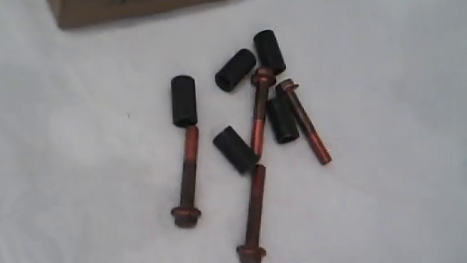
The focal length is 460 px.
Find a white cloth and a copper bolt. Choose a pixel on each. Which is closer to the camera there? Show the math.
White cloth: at (48, 143), depth ≈ 29.0 cm
Copper bolt: at (264, 79), depth ≈ 35.1 cm
Compare the depths: 29.0 < 35.1
Closer to the camera: white cloth
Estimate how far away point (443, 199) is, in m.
0.387
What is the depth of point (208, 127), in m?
0.333
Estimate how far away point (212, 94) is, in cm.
34.3
